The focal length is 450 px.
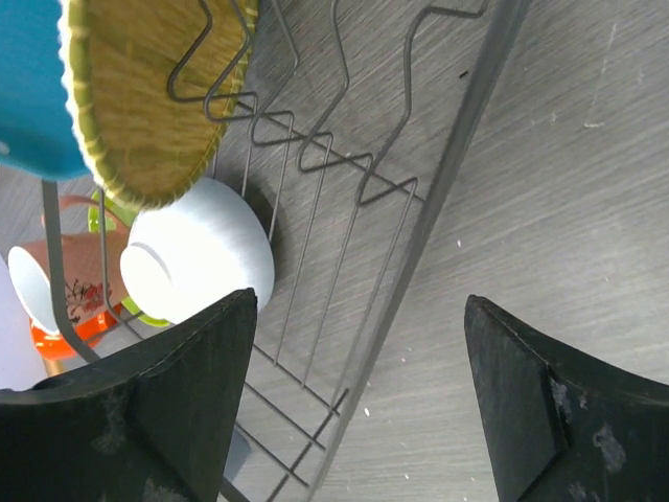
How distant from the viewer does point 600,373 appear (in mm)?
78

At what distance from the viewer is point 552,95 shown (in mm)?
212

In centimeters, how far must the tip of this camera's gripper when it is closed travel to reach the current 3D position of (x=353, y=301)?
18.4

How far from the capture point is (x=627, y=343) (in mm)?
228

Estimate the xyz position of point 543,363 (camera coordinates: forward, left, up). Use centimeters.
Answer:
(8.4, -4.0, -2.2)

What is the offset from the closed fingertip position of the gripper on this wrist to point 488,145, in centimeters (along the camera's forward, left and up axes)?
(8.9, -7.6, 7.4)

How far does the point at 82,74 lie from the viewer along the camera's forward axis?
171mm

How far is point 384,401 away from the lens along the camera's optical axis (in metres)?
0.35

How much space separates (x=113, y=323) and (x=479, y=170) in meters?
0.45

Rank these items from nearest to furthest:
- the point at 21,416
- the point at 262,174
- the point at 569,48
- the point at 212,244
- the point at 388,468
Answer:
the point at 21,416 < the point at 569,48 < the point at 212,244 < the point at 262,174 < the point at 388,468

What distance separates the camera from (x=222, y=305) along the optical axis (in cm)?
13.0

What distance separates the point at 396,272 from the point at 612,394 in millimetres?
238

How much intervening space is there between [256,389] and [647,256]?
356 millimetres

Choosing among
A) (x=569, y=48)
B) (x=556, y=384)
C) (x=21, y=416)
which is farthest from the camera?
(x=569, y=48)

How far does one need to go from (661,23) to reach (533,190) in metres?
0.09

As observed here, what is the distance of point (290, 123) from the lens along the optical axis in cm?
31.2

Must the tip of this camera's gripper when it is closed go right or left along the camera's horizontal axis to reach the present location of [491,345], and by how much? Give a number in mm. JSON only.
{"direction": "right", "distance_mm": 33}

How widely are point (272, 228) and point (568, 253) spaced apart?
0.20 meters

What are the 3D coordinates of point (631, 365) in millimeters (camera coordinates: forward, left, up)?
(230, -160, -62)

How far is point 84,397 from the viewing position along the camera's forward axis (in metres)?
0.07

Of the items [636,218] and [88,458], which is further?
[636,218]

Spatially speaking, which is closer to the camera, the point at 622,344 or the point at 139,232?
the point at 622,344

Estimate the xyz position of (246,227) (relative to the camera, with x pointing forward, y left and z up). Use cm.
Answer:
(32.2, 6.1, 1.6)

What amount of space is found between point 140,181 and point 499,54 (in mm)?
184

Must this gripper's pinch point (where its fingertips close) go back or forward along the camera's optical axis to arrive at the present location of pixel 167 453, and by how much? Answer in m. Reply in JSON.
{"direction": "back", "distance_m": 0.061}

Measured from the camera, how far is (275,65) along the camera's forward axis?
30.4 cm

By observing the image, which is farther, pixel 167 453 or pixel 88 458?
pixel 167 453
